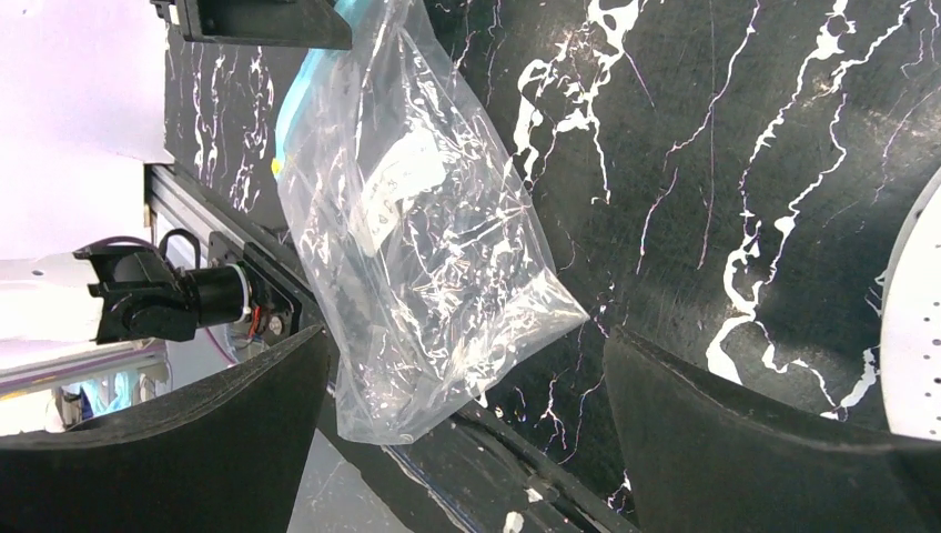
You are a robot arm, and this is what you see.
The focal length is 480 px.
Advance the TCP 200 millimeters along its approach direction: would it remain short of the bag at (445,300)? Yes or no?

no

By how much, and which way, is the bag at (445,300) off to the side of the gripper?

1.4 centimeters left

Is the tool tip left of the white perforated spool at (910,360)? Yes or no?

yes

